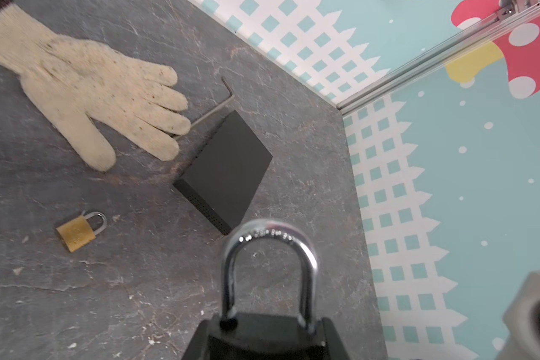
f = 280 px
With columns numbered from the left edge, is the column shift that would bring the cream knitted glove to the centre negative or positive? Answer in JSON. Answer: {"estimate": "positive"}
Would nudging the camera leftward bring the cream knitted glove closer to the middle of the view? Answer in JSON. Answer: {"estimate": "yes"}
